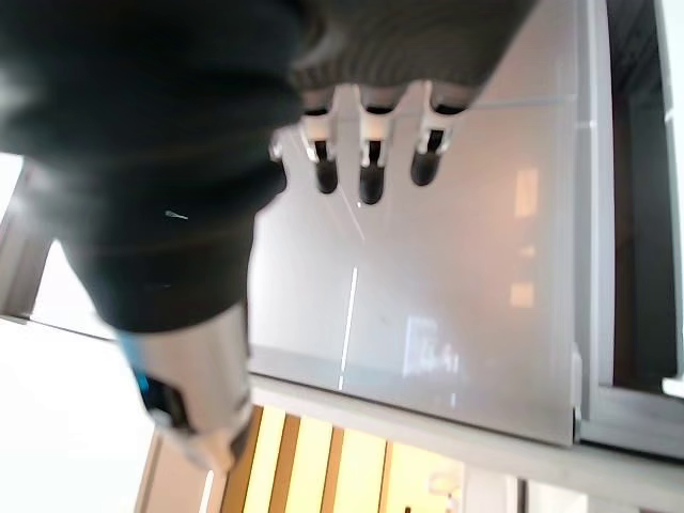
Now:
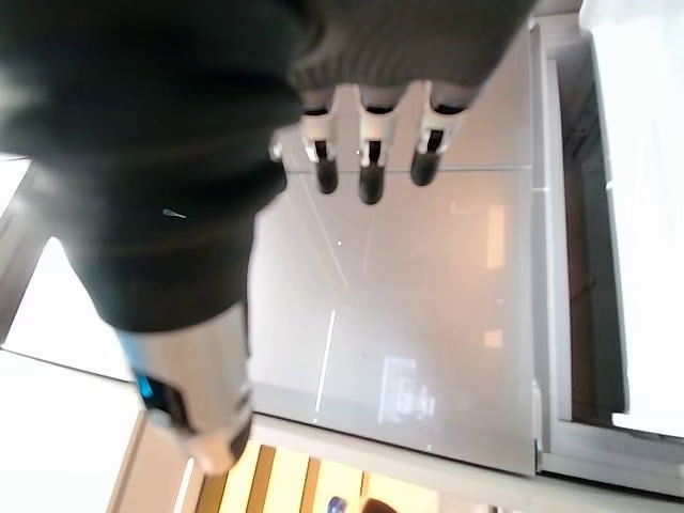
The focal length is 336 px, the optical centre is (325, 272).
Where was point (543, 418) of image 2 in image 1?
[582, 384]
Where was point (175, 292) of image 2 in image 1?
on the gripper
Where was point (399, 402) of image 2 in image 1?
[422, 364]
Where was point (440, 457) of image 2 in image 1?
[466, 425]
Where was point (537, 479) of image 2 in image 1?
[575, 449]
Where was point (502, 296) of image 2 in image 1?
[538, 252]
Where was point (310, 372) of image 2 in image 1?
[328, 339]
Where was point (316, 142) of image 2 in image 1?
on the gripper
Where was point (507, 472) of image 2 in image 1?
[539, 440]
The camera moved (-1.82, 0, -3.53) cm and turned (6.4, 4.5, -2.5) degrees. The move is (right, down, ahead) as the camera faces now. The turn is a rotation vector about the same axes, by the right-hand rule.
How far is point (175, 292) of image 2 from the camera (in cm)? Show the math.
Match in image 1: it moves with the camera, so can't triangulate
Depth by eye ≈ 6.3 cm
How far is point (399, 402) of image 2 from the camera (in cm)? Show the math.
Match in image 1: (422, 364)
Lens distortion: small
Without the rotation = (422, 364) rotated by (-6.4, -4.5, 2.5) degrees = (392, 407)
Parallax in x = 392 − 399 = -7 px, too small to triangulate
Depth by eye ≈ 49.4 cm
